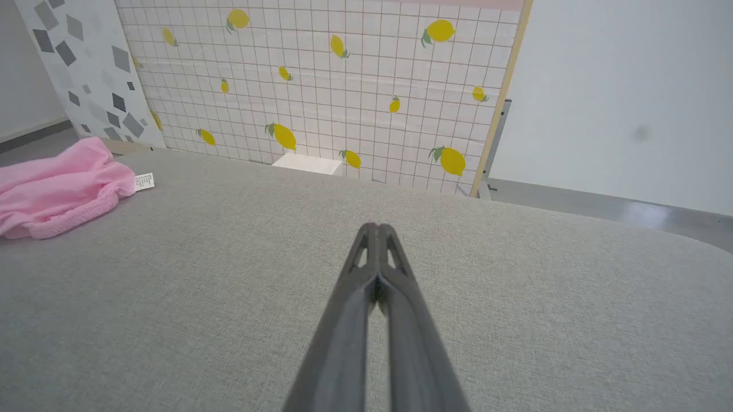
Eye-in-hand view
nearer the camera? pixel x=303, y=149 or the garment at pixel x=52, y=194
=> the garment at pixel x=52, y=194
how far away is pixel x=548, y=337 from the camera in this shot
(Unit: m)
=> approx. 0.23m
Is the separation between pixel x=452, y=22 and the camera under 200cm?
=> yes
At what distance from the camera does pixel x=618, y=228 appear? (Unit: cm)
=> approx. 39cm
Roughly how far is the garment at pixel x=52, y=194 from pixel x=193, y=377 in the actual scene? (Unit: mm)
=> approx. 308mm
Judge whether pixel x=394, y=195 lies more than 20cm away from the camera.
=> yes
